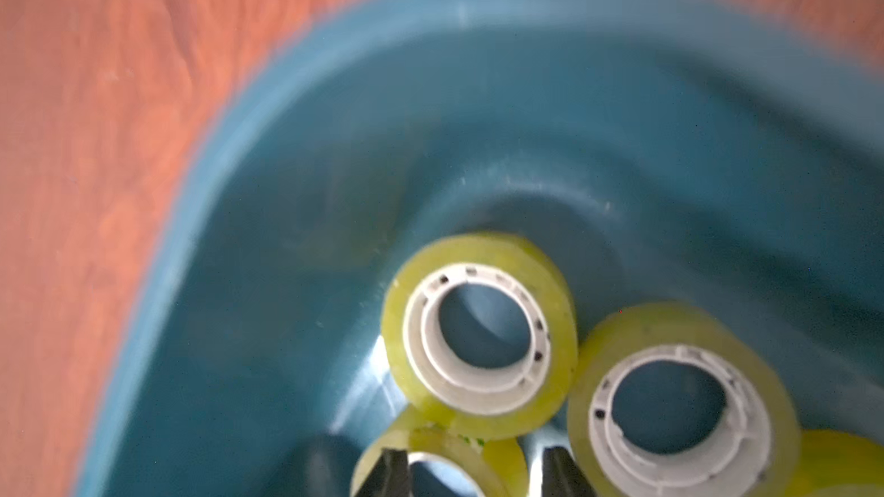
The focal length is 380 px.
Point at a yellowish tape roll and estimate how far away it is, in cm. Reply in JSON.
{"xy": [482, 401], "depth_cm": 9.6}
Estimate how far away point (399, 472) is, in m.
0.087
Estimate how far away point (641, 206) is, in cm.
9.2
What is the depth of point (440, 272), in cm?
9.3
